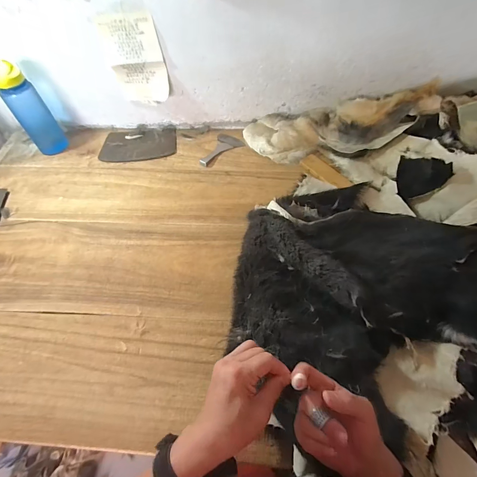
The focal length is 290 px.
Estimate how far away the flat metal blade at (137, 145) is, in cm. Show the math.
Edge pixels: (101, 149), (176, 142)
Actual span ≈ 21.8 cm
Span in pixels = √((176 - 101)² + (149 - 142)²) = 75 px
Depth = focal length · actual span / span in pixels = 290 · 21.8 / 75 = 84.3 cm
